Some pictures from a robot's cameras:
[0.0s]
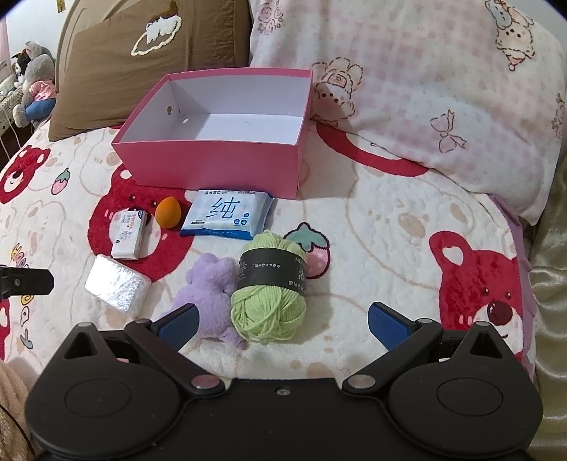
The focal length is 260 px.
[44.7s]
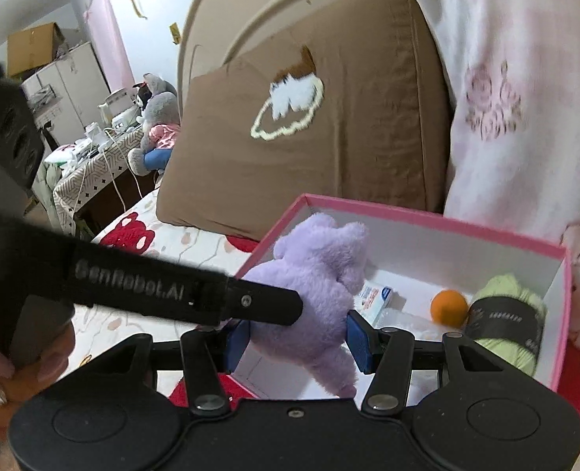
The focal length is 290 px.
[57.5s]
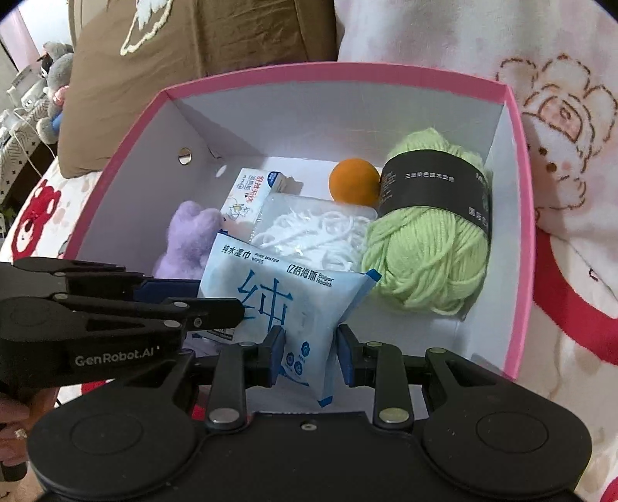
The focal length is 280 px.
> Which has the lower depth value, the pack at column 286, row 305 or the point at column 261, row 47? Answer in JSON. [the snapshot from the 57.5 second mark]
{"estimate": "pack at column 286, row 305"}
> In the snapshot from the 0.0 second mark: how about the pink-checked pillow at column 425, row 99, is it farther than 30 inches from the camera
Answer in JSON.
{"estimate": false}
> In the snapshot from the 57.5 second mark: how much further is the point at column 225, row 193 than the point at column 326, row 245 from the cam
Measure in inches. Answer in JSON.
{"estimate_in": 3.2}
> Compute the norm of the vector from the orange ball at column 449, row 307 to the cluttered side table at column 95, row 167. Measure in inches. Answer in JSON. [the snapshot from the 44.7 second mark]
{"estimate_in": 52.1}
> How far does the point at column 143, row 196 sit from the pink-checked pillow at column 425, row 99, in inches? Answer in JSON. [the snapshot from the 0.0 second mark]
{"estimate_in": 19.3}
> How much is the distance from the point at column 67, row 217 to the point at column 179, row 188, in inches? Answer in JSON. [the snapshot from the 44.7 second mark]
{"estimate_in": 32.5}
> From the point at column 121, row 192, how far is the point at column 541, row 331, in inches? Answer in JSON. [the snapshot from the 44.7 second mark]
{"estimate_in": 55.5}
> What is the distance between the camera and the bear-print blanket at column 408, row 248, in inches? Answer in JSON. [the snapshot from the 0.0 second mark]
{"estimate_in": 13.1}
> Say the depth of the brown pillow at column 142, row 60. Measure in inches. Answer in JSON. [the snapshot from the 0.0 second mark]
{"estimate_in": 15.9}
